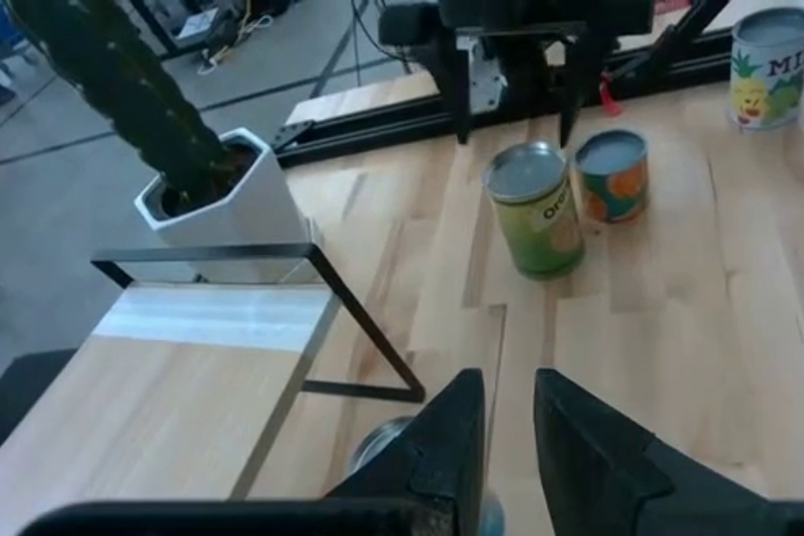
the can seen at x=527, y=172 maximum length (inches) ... 4
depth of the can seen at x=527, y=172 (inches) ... 16
